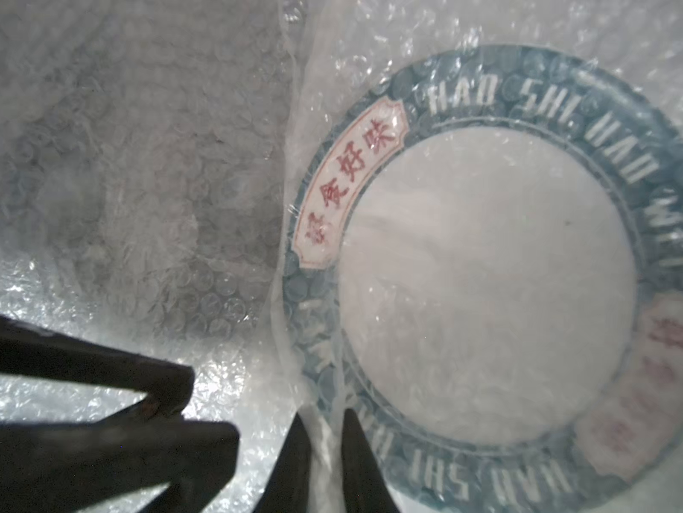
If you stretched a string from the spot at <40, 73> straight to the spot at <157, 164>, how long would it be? About 0.073 m.
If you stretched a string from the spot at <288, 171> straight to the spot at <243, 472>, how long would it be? About 0.139 m.
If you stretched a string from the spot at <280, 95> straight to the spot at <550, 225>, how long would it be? About 0.132 m.
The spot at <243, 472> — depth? About 0.140 m.
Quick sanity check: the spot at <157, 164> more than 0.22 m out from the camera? Nope.
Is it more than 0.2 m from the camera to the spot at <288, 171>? Nope.
